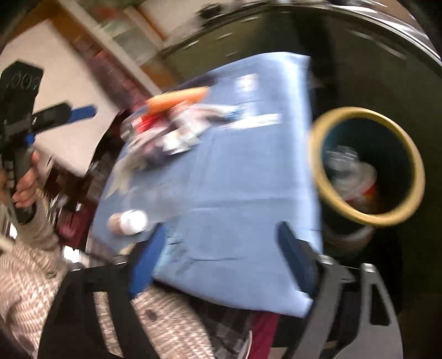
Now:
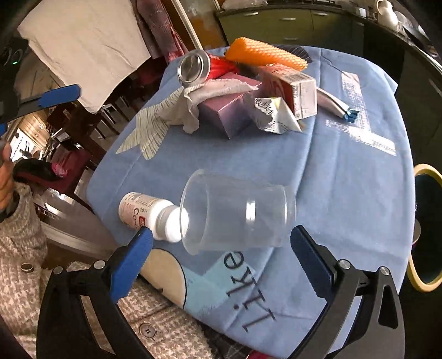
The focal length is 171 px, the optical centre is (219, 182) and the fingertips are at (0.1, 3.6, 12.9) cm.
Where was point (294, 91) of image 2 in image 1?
[184, 120]
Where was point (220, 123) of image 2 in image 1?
[153, 158]
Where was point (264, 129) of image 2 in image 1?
[175, 152]
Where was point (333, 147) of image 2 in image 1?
[219, 144]
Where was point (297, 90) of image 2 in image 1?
[183, 120]
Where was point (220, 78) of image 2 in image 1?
[149, 128]
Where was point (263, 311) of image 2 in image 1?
[189, 259]
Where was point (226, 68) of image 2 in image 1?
[152, 119]
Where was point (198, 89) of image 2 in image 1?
[136, 142]
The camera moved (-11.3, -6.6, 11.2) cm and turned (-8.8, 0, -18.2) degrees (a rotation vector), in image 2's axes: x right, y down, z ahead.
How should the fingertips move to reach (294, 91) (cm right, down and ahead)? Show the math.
Same point in image 1: (184, 120)
Lens distortion: too large to triangulate
Depth ~ 16.5 cm
Right of the camera ~ 8.8 cm
Down from the camera ~ -10.7 cm
Offset = (right, down, depth) - fingertips = (8.8, -10.7, 16.5) - (0.1, 3.6, 12.9) = (8.7, -14.3, 3.6) cm
Would the fingertips close on that exact spot? no
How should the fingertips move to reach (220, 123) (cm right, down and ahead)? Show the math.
Same point in image 1: (153, 158)
Lens distortion: too large to triangulate
Depth ~ 21.8 cm
Right of the camera ~ 0.1 cm
Down from the camera ~ -7.8 cm
Offset = (right, down, depth) - fingertips = (0.1, -7.8, 21.8) - (0.1, 3.6, 12.9) = (0.0, -11.4, 8.9) cm
Would the fingertips close on that exact spot? no
